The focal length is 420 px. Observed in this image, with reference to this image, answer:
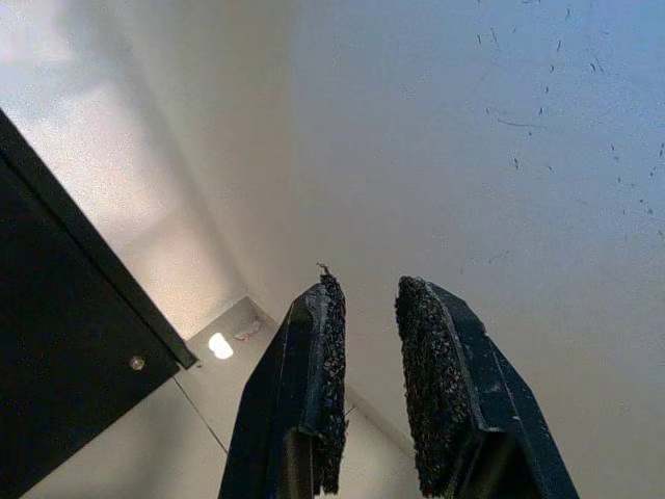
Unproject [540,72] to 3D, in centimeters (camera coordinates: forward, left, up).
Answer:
(20.1, -10.2, 8.2)

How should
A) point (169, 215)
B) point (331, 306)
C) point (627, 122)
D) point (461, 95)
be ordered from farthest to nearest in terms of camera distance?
point (169, 215) → point (461, 95) → point (627, 122) → point (331, 306)

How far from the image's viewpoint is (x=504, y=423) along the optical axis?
6.7cm

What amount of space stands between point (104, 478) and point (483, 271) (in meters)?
0.951

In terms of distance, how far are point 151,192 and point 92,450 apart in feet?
2.028

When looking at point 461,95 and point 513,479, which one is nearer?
point 513,479

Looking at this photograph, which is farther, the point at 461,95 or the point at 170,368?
the point at 170,368

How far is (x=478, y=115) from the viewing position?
23.9 cm

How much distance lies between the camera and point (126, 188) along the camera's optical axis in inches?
29.26

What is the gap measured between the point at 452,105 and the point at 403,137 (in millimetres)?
49

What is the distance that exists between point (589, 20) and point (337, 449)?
197 millimetres

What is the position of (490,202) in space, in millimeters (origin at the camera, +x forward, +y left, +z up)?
(266, -103, 25)

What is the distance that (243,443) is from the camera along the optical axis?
2.65 inches

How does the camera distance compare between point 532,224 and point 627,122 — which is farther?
point 532,224

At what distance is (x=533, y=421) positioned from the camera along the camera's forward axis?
69 mm

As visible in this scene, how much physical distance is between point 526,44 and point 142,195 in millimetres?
718

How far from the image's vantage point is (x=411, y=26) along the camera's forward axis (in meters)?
0.240

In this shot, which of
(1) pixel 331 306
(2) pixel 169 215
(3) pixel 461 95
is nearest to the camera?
(1) pixel 331 306

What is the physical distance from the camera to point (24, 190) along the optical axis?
0.686m

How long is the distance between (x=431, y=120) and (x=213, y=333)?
0.894 meters

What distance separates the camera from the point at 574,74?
190mm

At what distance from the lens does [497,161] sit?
0.246m

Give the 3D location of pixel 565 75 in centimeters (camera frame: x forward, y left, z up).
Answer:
(19.3, -11.0, 7.7)
